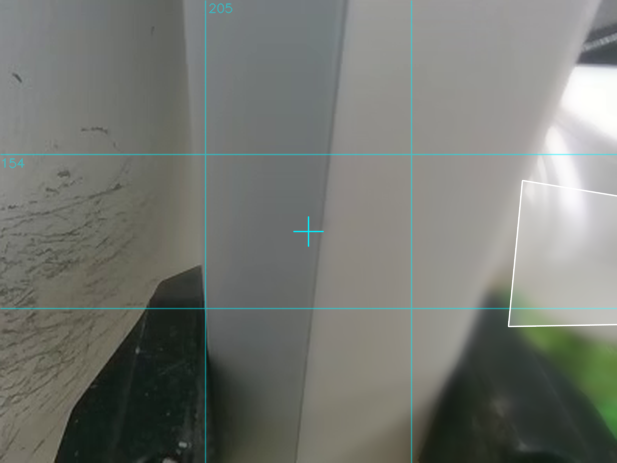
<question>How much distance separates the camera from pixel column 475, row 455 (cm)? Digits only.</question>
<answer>6.6</answer>
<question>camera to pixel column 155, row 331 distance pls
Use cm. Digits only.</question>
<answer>7.2</answer>
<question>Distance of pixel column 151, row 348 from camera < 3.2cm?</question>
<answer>No.</answer>
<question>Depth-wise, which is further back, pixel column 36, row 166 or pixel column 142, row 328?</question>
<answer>pixel column 36, row 166</answer>
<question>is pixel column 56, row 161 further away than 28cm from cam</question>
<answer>No.</answer>
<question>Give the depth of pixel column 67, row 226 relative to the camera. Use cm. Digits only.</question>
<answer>14.1</answer>
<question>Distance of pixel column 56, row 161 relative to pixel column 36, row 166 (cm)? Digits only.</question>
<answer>0.6</answer>
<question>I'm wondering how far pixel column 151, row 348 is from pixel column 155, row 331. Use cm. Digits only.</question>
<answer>0.3</answer>
